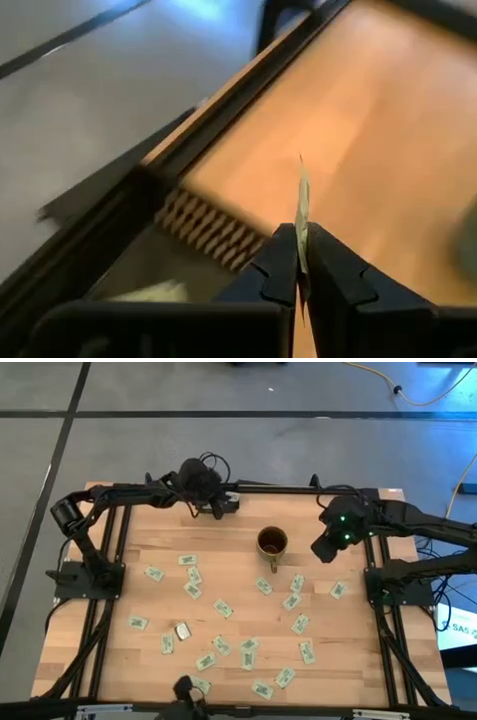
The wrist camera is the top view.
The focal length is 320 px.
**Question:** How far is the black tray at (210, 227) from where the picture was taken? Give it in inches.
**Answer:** 8.1 in

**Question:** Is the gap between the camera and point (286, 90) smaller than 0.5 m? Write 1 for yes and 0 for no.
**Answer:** 1

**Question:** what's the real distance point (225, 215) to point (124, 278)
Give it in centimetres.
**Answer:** 7.9 cm

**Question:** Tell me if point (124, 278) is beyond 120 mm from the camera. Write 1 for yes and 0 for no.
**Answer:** 1

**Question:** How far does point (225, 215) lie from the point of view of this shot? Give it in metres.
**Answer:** 0.194 m

